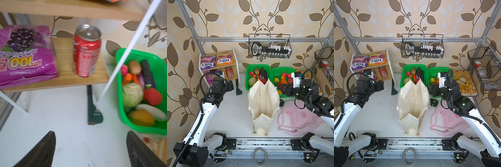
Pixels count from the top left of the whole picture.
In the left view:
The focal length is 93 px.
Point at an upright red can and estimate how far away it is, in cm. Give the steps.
Pixel: (87, 50)
Edges: (73, 50), (99, 50)
Apparent size = 99 - 73 = 26 px
True size: about 5.8 cm
Distance from the camera = focal length * true size / apparent size = 93 * 5.8 / 26 = 20.7 cm
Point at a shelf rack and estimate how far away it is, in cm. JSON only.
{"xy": [65, 60], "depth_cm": 29.7}
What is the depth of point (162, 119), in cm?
37.7
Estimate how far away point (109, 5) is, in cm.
13.4
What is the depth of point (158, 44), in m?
0.460
